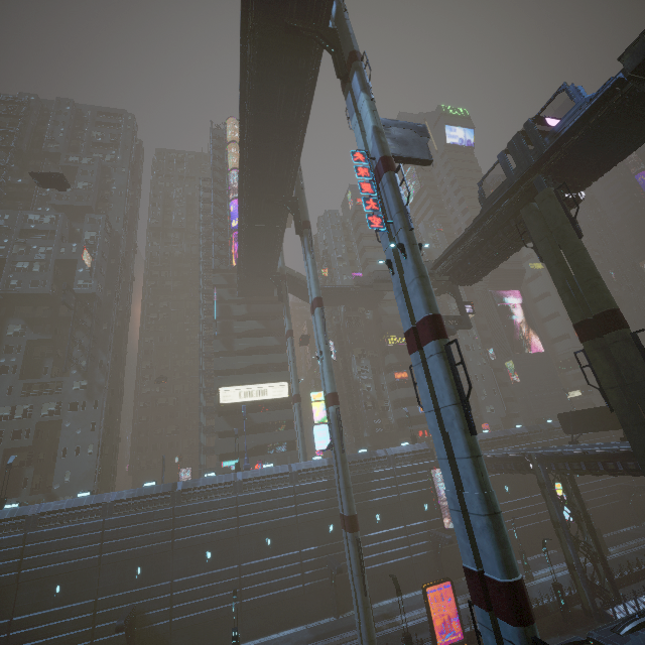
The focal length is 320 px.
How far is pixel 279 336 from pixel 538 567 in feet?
145

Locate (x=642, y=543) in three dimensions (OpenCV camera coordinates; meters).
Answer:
(36.62, 25.32, 36.91)

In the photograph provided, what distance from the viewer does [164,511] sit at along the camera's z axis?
103ft

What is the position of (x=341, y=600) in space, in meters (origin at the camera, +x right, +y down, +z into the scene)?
(1.86, 27.66, 32.12)

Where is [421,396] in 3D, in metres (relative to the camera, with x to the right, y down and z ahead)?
(4.24, 3.17, 13.79)

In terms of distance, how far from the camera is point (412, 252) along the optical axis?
14.4 metres

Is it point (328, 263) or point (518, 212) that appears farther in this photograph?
point (328, 263)

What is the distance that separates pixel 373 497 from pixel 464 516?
28010mm

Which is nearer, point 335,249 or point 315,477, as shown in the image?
point 315,477

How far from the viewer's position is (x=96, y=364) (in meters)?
48.0

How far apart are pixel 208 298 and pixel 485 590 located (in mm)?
58398

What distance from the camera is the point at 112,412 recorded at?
51219 mm

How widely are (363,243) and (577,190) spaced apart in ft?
144

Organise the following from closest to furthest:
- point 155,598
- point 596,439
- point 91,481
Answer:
point 155,598, point 91,481, point 596,439

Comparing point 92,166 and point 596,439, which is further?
point 92,166

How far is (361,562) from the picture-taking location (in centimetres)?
2238

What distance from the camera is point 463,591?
32.4 m

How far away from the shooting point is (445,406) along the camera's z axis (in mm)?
12250

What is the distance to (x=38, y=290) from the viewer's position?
155 ft

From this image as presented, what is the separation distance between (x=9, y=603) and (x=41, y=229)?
48838 millimetres

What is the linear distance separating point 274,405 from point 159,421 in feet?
116

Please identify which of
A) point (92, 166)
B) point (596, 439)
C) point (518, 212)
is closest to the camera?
point (518, 212)

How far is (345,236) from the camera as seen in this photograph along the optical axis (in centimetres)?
6731
